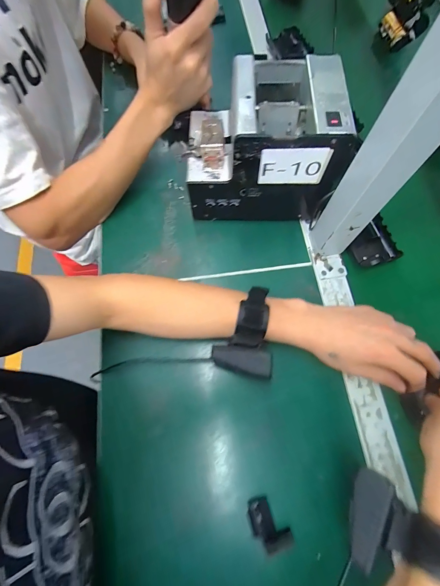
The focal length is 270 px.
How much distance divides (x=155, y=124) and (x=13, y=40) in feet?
0.609

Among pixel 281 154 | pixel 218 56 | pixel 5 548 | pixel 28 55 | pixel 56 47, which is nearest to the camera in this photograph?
pixel 5 548

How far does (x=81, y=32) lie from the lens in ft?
1.718

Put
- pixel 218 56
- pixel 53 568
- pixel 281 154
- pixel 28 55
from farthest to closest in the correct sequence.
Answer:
pixel 218 56 > pixel 28 55 > pixel 281 154 > pixel 53 568

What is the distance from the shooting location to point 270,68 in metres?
0.320

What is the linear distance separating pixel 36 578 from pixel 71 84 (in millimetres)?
629

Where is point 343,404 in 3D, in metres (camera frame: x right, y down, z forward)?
(0.149, 0.135, 0.329)

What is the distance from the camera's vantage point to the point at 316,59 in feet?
0.998

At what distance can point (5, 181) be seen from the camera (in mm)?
319

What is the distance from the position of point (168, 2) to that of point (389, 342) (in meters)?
0.434

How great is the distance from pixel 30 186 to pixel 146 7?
0.782ft

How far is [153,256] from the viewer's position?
0.384 m

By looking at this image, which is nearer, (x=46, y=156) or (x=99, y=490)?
(x=99, y=490)

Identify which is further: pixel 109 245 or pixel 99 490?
pixel 109 245

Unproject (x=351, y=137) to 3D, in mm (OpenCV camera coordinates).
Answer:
(132, -157, 273)

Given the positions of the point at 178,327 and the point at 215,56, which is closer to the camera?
the point at 178,327

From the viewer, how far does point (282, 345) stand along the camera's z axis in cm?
33.8

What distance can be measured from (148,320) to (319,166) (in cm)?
25.9

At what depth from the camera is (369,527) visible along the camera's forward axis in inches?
9.00

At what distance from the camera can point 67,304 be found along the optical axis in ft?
0.878

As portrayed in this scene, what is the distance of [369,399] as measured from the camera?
0.327 meters

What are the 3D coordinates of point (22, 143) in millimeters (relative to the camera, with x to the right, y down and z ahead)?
(-234, -178, 322)

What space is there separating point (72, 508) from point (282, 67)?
0.498 m
